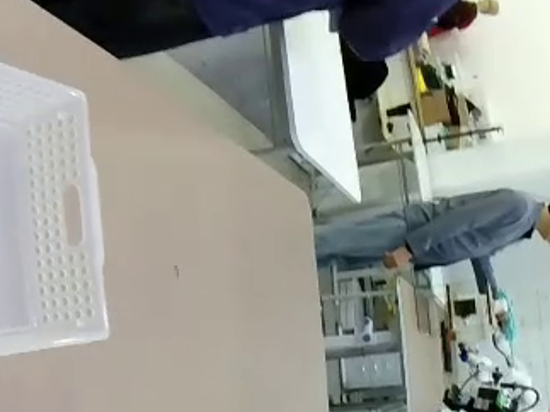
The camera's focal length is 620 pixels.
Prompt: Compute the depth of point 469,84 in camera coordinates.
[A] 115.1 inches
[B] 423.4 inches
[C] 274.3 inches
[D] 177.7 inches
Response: [D]

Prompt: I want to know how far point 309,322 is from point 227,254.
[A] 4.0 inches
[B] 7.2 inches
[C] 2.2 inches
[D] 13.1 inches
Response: [D]

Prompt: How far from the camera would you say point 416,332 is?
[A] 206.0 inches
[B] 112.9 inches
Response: [B]

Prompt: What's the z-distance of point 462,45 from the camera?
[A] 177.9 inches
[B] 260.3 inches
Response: [A]

